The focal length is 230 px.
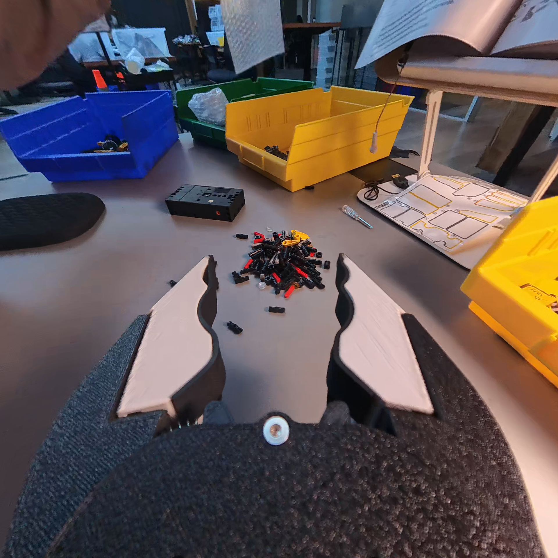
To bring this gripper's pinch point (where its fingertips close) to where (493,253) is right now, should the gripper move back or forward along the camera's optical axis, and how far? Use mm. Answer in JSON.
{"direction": "forward", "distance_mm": 28}

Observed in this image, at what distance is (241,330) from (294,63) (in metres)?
6.653

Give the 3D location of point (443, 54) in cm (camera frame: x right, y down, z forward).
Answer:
(16.7, -22.7, 23.7)

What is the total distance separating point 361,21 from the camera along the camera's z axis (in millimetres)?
3923

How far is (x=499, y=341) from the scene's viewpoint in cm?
20.2

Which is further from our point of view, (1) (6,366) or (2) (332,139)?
(2) (332,139)

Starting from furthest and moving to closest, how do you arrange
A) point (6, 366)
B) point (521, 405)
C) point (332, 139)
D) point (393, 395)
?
point (332, 139) → point (6, 366) → point (521, 405) → point (393, 395)

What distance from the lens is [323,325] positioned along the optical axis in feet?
0.717

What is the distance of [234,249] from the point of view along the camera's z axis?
0.990 feet

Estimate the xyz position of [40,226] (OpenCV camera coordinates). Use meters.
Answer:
(-0.324, -0.071, 0.318)

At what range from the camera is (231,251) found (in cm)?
29.9

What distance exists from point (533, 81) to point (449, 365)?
26.6cm

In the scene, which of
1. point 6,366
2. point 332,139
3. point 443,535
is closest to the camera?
point 443,535

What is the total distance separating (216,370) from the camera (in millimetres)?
71

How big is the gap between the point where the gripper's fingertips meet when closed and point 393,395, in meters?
0.106

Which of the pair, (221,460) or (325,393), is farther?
(325,393)

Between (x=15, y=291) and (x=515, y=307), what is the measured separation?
474 mm

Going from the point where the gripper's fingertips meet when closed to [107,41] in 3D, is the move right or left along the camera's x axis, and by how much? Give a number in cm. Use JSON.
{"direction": "left", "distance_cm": 147.8}

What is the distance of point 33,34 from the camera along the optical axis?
266 mm

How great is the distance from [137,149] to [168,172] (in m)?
0.062

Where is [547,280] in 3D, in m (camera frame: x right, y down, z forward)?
(0.275, 0.002, 0.239)

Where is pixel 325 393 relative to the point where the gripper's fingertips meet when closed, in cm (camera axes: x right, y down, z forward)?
(3.5, 10.1, 2.4)

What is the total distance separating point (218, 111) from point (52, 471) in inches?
24.11

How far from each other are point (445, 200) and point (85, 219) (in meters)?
0.522

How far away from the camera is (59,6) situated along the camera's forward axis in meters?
0.267

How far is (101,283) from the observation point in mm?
266

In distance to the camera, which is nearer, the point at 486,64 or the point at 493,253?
the point at 493,253
